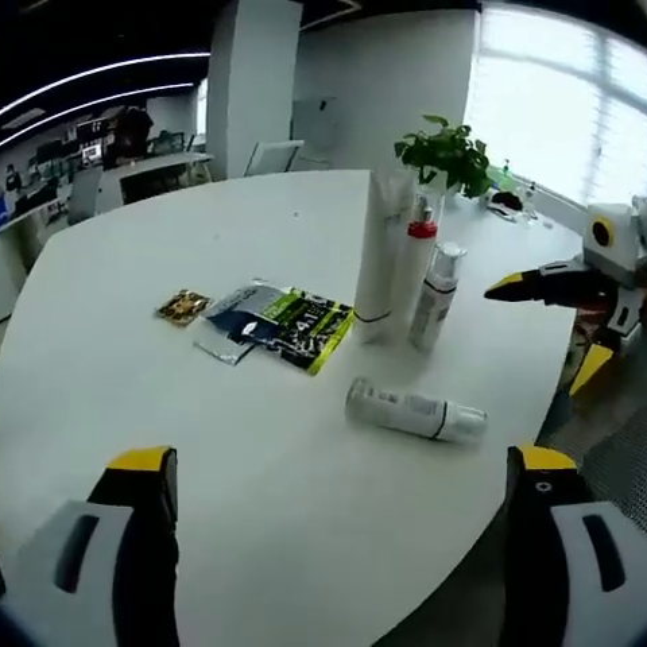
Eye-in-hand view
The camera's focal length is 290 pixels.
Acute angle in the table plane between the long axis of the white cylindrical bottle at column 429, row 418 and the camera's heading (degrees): 73
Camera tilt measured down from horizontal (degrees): 39
